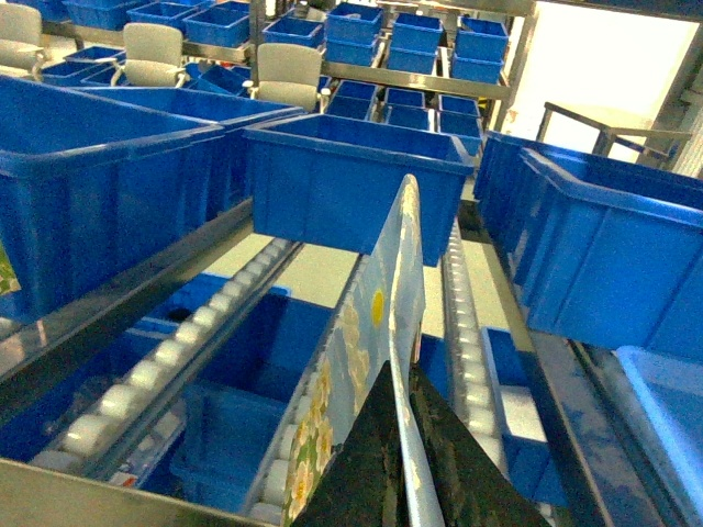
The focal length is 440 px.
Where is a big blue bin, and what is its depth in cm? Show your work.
Position in the image: (311, 161)
Endpoints: (248, 165), (457, 203)
Span in pixels = √((457 - 248)² + (203 - 165)²) = 212 px
Actual span ≈ 31.7 cm
Distance from the camera = focal length · actual span / span in pixels = 440 · 31.7 / 212 = 65.8 cm
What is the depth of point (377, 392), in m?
0.08
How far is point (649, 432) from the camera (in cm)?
35.9
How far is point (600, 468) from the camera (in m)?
0.32
